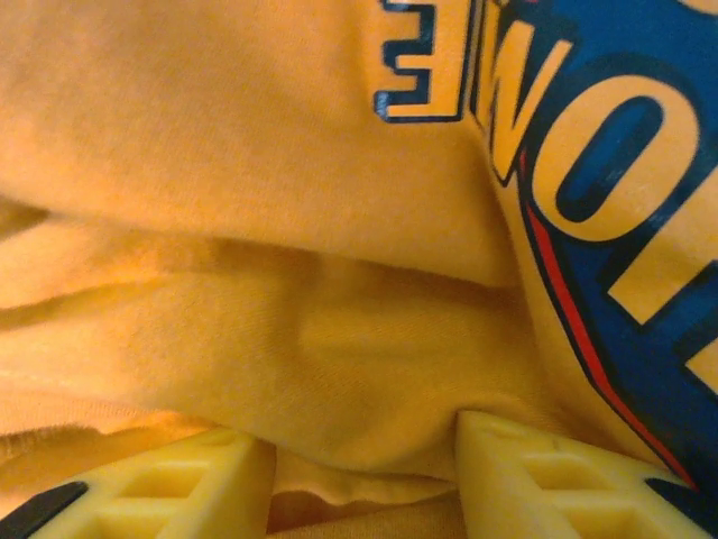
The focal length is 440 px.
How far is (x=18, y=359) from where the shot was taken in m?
0.07

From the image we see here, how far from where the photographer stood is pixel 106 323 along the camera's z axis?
7.6 centimetres

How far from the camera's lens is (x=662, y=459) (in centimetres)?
6.9

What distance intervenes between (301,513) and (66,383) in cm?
5.6

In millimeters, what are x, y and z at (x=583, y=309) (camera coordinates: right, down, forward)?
(37, 6, 71)

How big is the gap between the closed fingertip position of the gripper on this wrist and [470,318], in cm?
3.4

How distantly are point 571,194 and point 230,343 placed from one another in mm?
61

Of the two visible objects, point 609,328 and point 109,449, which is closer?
point 609,328

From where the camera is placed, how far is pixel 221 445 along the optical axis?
0.252ft

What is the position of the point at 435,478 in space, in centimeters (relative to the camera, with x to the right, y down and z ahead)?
(1.7, 4.7, 9.8)

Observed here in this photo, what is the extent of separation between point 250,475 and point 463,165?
70 millimetres

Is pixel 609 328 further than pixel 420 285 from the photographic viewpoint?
No

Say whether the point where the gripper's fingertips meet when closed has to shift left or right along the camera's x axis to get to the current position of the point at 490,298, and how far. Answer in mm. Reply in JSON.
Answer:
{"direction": "right", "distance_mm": 28}

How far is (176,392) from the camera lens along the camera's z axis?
7.7 centimetres

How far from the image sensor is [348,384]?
3.34 inches

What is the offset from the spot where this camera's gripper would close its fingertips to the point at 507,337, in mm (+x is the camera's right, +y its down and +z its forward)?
(30, -21, 0)

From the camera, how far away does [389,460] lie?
0.286 feet

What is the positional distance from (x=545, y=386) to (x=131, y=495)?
0.08 metres

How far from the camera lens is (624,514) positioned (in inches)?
2.31

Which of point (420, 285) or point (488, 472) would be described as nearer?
point (488, 472)

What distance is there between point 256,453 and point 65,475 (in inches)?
1.63

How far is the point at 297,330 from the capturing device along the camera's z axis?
83 mm

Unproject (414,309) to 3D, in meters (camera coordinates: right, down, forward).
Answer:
(0.011, 0.008, 0.092)

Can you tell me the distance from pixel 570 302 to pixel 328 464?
54 mm
